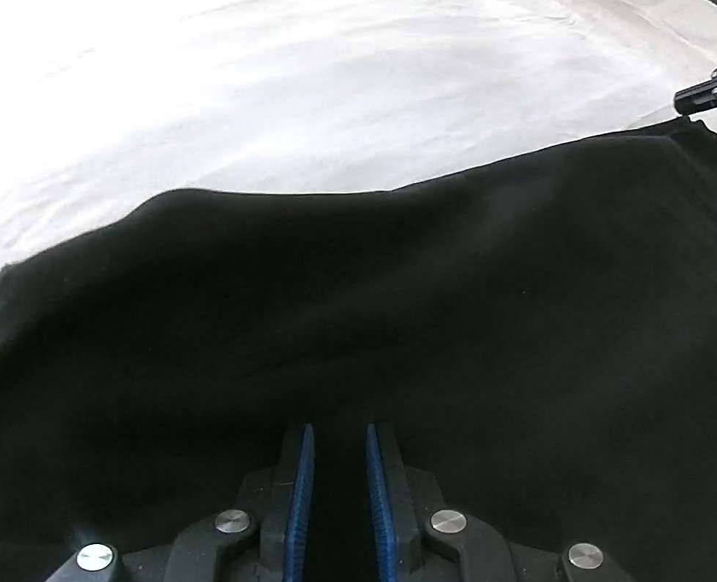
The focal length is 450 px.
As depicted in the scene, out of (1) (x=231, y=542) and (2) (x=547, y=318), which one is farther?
(2) (x=547, y=318)

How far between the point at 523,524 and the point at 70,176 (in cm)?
25.4

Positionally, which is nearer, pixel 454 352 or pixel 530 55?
pixel 454 352

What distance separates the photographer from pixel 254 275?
0.139 metres

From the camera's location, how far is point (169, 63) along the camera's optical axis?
283 mm

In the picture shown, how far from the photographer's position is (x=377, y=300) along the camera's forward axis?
14.5cm

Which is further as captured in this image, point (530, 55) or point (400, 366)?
point (530, 55)

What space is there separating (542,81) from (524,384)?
27.7cm

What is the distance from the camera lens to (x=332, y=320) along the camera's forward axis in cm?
14.0

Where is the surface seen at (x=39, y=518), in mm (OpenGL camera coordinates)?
(-91, -63, -92)

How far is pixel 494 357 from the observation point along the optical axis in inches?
5.77

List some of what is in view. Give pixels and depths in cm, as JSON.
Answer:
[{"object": "white bed sheet", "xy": [205, 69], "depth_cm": 27.5}]

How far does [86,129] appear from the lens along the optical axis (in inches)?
8.93

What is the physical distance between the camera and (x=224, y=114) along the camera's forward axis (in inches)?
9.29

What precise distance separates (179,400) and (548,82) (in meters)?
0.344

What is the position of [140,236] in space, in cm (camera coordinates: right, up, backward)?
(-6.7, 1.8, -12.9)

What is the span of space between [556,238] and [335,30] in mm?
270

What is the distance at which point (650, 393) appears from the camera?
0.478 ft
